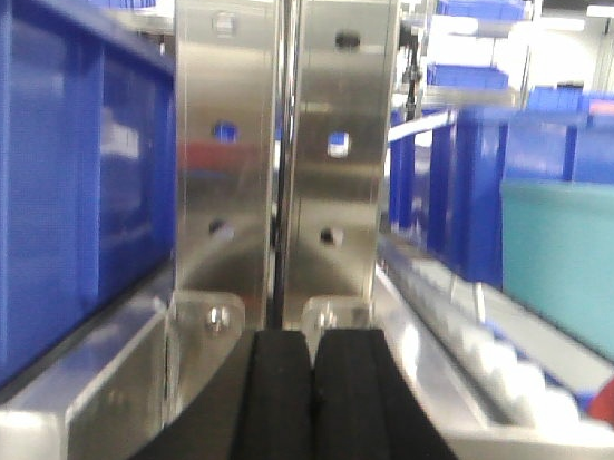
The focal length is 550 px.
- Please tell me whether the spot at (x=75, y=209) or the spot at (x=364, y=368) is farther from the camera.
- The spot at (x=75, y=209) is farther.
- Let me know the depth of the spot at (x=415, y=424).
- The camera is 80mm from the spot at (x=415, y=424).
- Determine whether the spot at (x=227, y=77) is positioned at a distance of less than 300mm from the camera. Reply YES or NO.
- YES
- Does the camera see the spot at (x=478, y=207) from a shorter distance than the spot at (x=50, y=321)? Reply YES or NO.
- NO
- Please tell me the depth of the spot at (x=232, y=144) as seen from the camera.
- Its depth is about 261mm.
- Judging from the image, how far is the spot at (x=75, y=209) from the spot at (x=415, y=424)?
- The distance is about 251mm.
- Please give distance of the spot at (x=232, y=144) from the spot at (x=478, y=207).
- It comes to 344mm.
